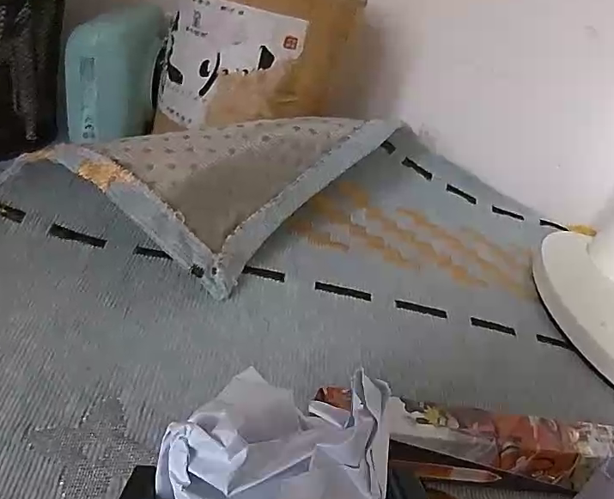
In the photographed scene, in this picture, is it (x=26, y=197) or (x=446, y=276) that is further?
(x=446, y=276)

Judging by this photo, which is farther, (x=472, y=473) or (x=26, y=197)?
(x=26, y=197)

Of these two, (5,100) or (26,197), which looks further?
(5,100)

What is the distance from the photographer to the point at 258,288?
0.708 ft

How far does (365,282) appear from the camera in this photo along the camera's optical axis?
240mm

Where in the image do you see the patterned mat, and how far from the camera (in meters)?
(70, 329), 0.171 meters

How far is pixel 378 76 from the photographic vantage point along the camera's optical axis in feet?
1.05

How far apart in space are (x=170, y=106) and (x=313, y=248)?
0.10 meters

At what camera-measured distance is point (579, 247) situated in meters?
0.32

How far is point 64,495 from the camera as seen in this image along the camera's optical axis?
0.398 ft

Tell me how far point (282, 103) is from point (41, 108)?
13.6cm

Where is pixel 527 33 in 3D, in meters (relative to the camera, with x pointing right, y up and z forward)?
(0.140, 0.142, 0.297)

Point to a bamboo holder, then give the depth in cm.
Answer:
[259, 45], 22.3 cm

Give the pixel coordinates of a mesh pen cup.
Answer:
(1, 70)

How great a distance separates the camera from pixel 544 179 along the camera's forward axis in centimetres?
35.4

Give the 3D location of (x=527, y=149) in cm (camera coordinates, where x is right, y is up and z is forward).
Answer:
(15.3, 7.4, 34.2)

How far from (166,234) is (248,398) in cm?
10.6

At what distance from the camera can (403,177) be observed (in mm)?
317

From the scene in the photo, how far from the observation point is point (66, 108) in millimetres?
274

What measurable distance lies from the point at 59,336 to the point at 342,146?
0.15m
